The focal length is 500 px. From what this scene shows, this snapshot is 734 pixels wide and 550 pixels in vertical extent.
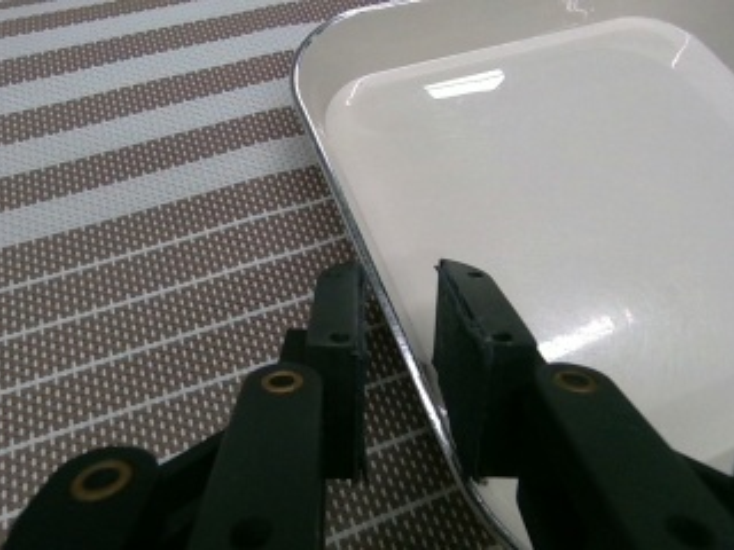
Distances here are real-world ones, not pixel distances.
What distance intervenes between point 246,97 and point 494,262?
87mm

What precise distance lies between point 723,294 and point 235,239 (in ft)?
0.401

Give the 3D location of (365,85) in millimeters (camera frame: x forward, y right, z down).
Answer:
(151, 0, -57)

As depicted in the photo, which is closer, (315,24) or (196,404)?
(196,404)

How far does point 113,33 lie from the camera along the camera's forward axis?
15.8 centimetres

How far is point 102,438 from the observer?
10.2 cm

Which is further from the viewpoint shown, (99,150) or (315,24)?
(315,24)

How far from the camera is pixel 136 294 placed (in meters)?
0.117

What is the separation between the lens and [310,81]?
0.136 meters

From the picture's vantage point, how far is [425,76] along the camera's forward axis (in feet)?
0.505

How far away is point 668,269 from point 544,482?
86 millimetres

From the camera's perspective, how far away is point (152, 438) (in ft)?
0.336

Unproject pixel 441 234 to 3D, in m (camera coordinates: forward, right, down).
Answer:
(0.127, 0.019, -0.010)

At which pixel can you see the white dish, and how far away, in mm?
(597, 195), 137 mm

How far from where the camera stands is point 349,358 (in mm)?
73

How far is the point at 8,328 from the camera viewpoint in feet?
0.366

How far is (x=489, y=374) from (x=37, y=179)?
128 mm

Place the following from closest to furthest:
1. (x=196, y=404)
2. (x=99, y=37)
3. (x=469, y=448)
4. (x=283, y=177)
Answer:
1. (x=469, y=448)
2. (x=196, y=404)
3. (x=283, y=177)
4. (x=99, y=37)
